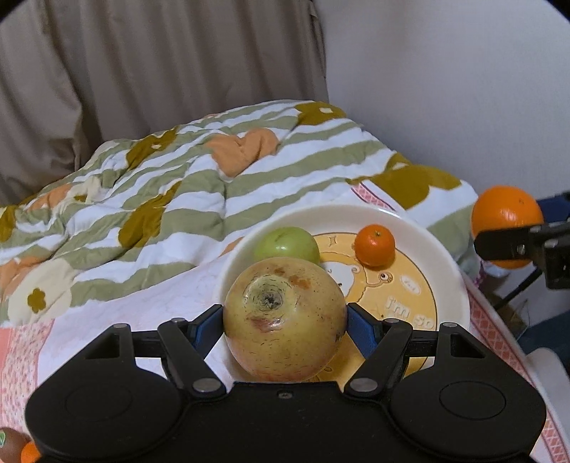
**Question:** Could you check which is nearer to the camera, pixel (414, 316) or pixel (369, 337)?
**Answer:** pixel (369, 337)

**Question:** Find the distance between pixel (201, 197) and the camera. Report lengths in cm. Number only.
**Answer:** 58.7

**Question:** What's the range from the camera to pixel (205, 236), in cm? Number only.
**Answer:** 52.5

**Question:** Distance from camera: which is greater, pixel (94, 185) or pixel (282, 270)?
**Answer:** pixel (94, 185)

